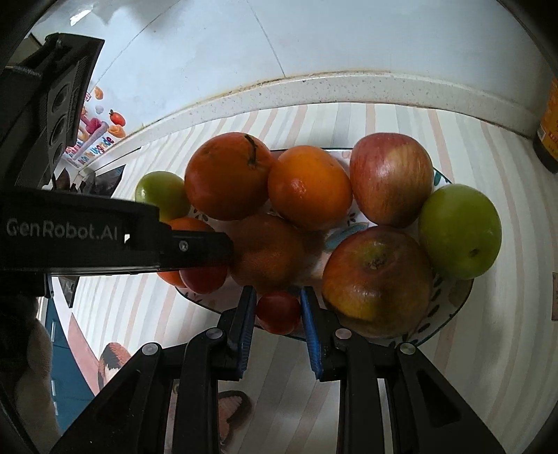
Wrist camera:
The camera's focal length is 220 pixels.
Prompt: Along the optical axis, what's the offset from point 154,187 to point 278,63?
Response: 2.2 inches

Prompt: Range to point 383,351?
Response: 2.6 inches

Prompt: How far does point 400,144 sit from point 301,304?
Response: 4.2 inches

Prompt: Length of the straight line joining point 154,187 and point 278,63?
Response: 8.9 inches

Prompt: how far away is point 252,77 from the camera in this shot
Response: 9.8 inches

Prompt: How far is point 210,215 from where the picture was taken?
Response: 6.7 inches

